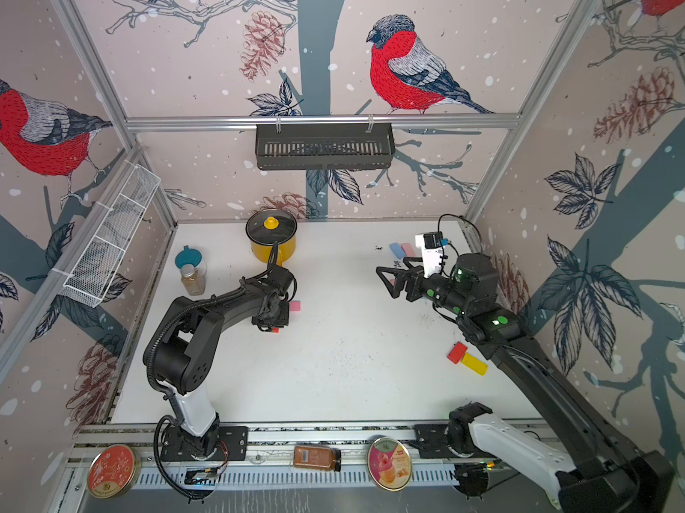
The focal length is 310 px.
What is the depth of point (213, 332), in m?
0.486
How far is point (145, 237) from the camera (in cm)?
111.5
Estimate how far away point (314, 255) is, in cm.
111.9
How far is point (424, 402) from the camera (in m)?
0.816
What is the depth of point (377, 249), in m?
1.145
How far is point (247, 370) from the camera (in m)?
0.862
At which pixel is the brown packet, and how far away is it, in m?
(311, 456), 0.693 m
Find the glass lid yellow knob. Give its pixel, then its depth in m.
(267, 226), 1.035 m
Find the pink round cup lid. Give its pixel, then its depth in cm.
(390, 462), 69.0 cm
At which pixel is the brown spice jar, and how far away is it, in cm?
(192, 278), 96.2 cm
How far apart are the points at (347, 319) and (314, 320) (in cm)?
10.4
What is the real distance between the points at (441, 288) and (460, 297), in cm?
3.9
